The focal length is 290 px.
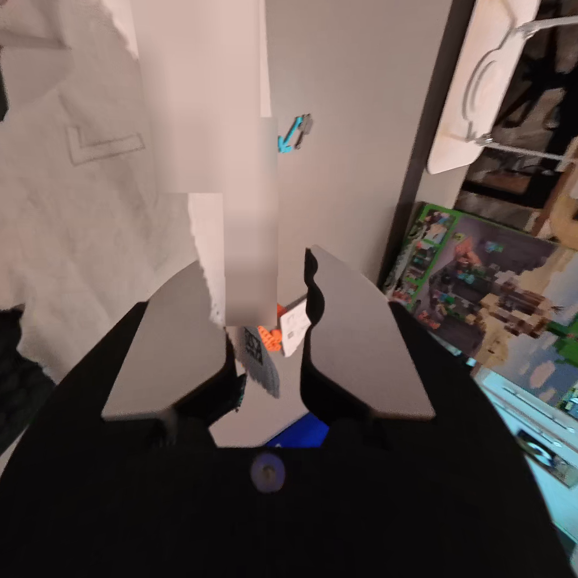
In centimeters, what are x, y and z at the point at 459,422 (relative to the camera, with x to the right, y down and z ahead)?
(3.5, 2.7, 6.6)

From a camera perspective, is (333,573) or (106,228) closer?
(333,573)

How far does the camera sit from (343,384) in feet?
0.233

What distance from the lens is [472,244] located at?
45.0 centimetres

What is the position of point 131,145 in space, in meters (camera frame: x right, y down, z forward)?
(-0.109, -0.100, 0.186)

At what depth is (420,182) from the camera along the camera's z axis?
449mm

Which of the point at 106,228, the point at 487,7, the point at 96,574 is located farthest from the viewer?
the point at 487,7

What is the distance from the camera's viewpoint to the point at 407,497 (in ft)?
0.166

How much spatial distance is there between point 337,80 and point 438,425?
30.0cm

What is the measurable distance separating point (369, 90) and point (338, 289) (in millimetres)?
292

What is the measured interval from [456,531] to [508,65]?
599 millimetres

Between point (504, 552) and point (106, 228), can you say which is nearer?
point (504, 552)

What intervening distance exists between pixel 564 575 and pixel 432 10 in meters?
0.426

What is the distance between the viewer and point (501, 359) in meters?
0.444

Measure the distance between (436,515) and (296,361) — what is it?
0.451 metres

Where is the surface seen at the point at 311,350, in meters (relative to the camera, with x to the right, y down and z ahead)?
(0.006, 0.016, 0.079)

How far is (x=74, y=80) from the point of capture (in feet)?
0.495

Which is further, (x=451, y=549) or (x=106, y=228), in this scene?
(x=106, y=228)

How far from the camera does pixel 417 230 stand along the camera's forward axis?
0.492 m

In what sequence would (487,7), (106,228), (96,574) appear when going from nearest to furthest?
(96,574) → (106,228) → (487,7)

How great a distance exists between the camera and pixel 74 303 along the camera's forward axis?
8.52 inches

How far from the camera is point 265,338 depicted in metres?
0.389

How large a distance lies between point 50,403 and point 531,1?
64.3 centimetres
